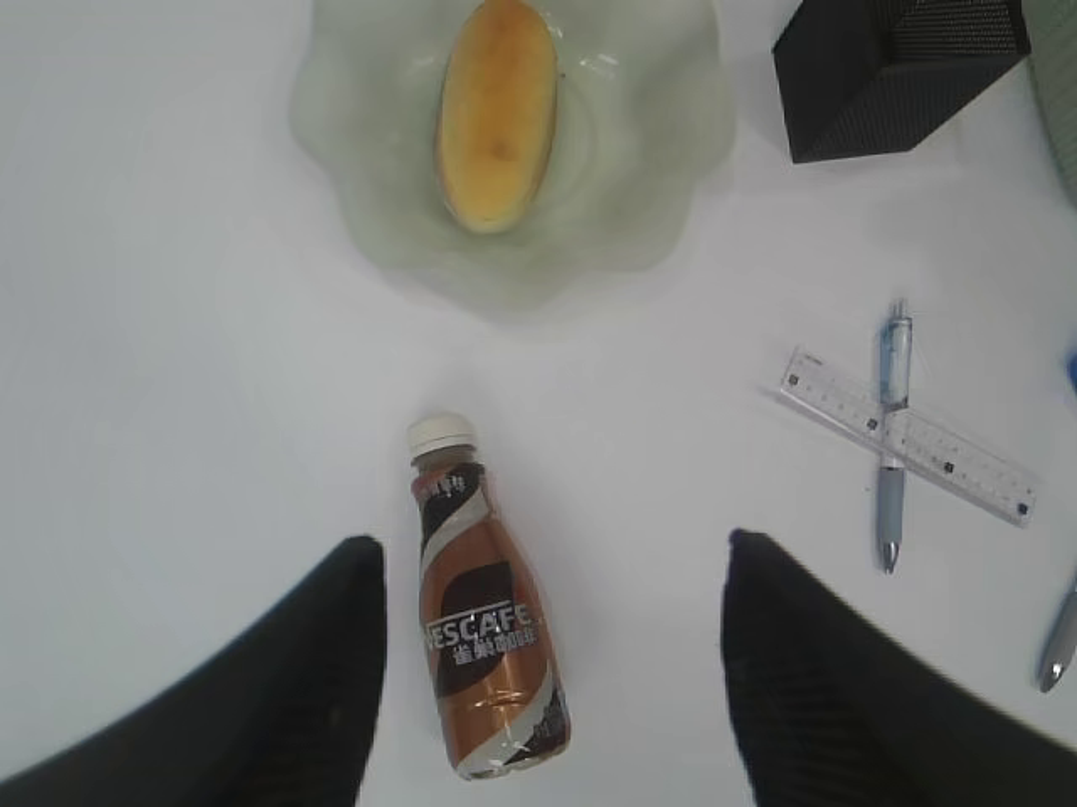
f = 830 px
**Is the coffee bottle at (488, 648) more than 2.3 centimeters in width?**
Yes

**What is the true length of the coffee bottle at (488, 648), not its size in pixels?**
Roughly 16.4 centimeters

